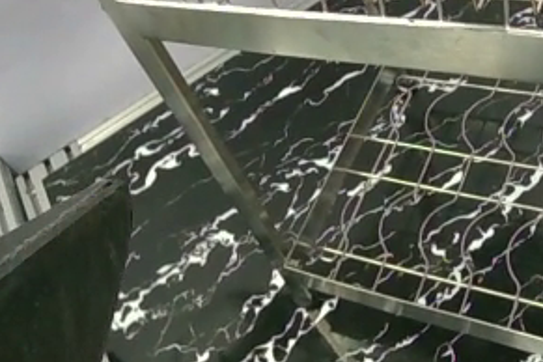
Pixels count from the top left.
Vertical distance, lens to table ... 58 cm.
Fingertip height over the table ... 46 cm.
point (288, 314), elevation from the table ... 0 cm.
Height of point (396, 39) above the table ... 36 cm.
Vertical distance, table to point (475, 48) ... 36 cm.
